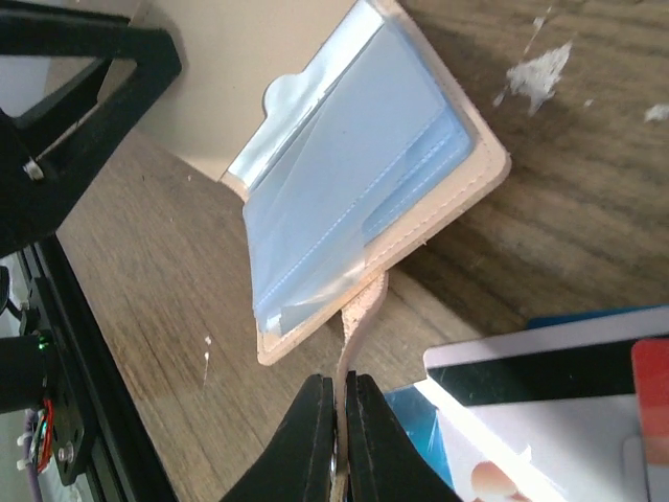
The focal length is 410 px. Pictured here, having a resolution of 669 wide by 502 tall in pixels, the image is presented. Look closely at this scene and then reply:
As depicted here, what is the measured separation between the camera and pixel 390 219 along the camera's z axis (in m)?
0.108

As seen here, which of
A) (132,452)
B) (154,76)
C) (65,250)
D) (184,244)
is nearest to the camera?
(154,76)

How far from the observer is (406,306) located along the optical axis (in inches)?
5.39

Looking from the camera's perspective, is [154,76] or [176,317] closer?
[154,76]

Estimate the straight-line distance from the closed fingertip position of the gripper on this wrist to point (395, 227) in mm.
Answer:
44

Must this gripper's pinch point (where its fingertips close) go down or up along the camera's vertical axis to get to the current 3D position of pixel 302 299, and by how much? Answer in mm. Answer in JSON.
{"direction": "up", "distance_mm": 19}

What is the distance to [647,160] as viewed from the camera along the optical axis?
0.096 m

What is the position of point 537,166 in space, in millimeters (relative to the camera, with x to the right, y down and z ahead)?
(57, -23, 112)

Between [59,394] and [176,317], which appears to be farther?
[59,394]

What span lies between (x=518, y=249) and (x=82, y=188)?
0.461 feet

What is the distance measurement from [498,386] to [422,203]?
2.28 inches

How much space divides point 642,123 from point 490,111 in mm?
38

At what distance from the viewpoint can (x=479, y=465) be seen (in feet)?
0.386

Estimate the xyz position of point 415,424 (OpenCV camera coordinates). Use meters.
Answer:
(0.027, 0.056, 0.132)

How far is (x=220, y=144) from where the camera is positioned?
0.573ft

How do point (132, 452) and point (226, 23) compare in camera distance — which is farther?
point (132, 452)

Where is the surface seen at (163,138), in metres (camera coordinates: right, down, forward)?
(-0.072, -0.048, 0.172)

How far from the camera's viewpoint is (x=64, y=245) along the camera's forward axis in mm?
379

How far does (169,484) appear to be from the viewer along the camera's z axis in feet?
0.791

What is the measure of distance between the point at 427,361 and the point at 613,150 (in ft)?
0.256

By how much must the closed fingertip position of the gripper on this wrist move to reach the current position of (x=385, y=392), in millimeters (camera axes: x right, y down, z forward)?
(17, 15, 45)

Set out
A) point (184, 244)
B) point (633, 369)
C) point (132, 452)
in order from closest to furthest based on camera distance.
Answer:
point (633, 369) < point (184, 244) < point (132, 452)

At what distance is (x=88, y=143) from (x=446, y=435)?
0.490 ft

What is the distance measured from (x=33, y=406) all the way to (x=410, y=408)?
0.357 metres

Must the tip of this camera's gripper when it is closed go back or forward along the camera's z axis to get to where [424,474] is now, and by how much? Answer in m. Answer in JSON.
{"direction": "back", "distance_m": 0.041}

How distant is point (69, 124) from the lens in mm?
168

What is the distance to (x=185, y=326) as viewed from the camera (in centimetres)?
22.9
